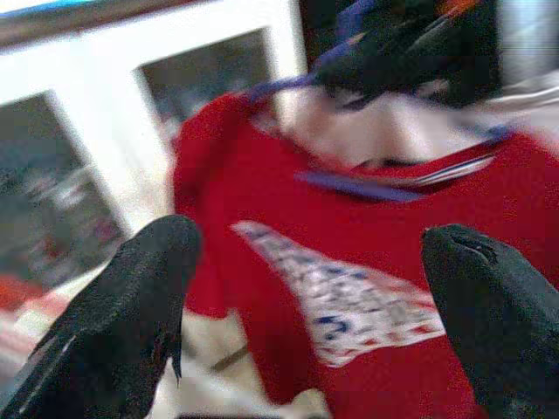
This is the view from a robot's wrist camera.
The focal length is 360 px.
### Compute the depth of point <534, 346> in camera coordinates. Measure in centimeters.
6.0 centimeters

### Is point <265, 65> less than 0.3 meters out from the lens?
No

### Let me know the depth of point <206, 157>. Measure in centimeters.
31.9 centimeters

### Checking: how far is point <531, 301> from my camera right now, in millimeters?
63 millimeters

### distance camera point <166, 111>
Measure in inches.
24.2 inches

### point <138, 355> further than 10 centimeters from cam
No

